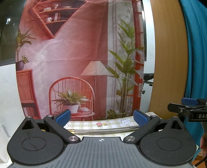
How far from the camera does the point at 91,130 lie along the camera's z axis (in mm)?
566

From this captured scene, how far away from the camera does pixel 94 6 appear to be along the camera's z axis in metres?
0.639

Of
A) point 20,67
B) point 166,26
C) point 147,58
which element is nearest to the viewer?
point 166,26

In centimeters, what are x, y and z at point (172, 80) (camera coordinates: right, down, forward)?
(59.3, -5.9, 64.5)

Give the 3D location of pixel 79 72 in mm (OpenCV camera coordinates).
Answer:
(-183, -119, 774)

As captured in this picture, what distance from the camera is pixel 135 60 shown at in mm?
864

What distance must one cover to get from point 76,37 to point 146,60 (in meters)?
1.060

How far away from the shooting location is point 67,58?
0.721 meters

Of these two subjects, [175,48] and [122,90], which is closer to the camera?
[175,48]

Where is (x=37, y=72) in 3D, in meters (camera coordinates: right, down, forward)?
(-0.537, -0.122, 0.682)

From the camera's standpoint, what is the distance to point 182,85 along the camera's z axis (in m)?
0.588

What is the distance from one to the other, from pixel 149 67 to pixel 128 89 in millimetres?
657

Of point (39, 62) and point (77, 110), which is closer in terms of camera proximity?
point (39, 62)

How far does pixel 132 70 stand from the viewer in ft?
2.887

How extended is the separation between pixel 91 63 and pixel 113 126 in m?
0.517

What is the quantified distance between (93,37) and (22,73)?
706mm

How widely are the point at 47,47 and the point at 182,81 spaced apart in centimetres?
114.2

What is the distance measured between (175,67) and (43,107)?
1.209 meters

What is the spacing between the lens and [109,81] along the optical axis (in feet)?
2.808

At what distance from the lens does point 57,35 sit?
649mm

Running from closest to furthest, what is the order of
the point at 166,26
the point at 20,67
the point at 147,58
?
the point at 166,26
the point at 20,67
the point at 147,58

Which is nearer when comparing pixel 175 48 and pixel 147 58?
pixel 175 48

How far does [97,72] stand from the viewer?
810 millimetres
